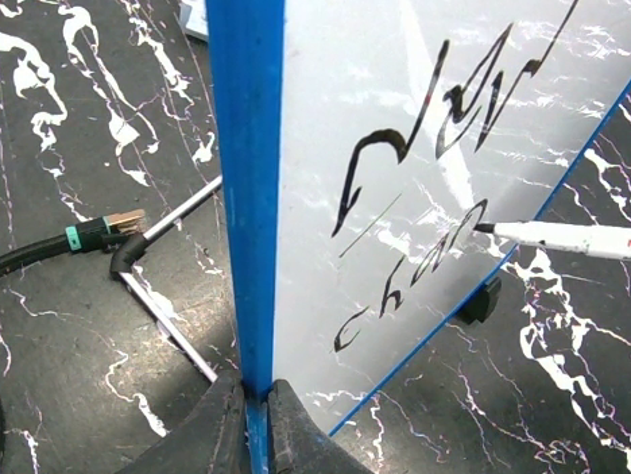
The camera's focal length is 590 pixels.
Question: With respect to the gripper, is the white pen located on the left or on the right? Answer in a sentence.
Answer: Pretty sure it's right.

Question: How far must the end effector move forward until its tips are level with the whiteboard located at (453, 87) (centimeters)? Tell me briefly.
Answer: 0.7 centimetres from the fingertips.

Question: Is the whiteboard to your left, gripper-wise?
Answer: no

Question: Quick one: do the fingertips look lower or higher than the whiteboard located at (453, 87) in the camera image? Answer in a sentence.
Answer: In the camera image, the fingertips appear lower than the whiteboard located at (453, 87).

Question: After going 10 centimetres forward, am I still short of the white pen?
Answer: no

